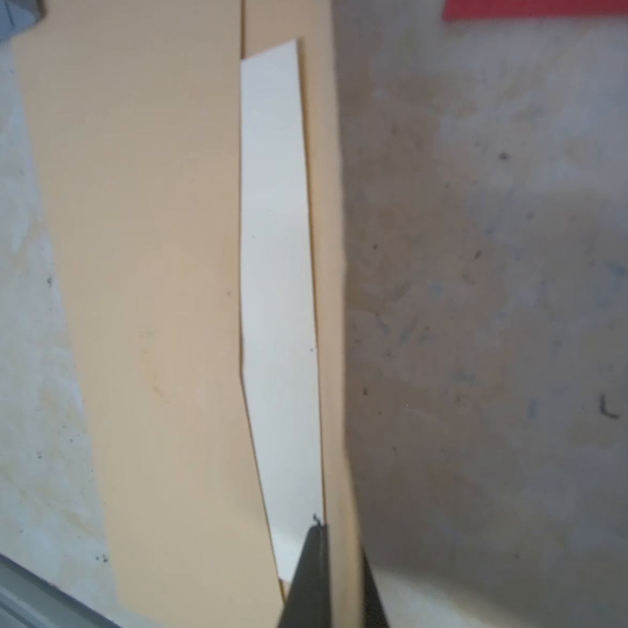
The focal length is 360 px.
Query: Advance the TCP 0.01 m along its approach direction: would it remain short of the card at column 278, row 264?
Result: Yes.
Query: Would the gripper have to move left or right to meet the card?
Result: Easy: left.
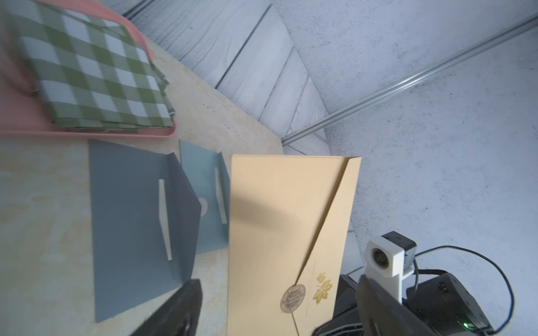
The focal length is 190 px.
Query: Advance the TCP 0.1 m along its approach direction: would it remain short of the folded green checked cloth at column 87, row 69?
Result: Yes.
Query: Would the gripper have to move left or right to meet the round seal at column 292, row 298?
Result: Easy: right.
